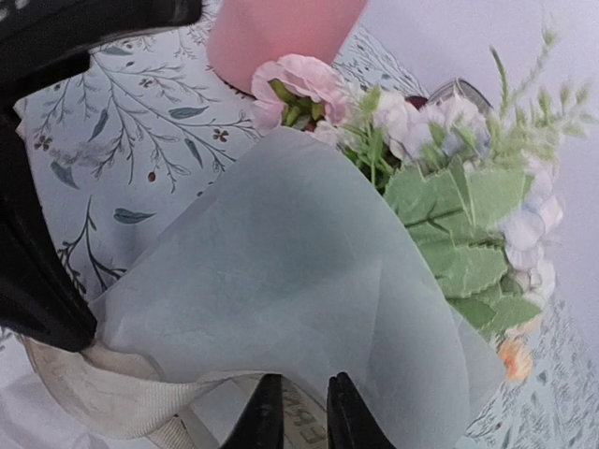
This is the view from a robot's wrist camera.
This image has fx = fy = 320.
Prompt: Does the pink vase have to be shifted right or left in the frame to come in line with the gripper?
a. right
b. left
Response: a

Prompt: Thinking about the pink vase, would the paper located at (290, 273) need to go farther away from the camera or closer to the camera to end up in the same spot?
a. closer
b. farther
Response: b

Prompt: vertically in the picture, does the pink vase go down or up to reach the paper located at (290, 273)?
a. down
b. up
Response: a

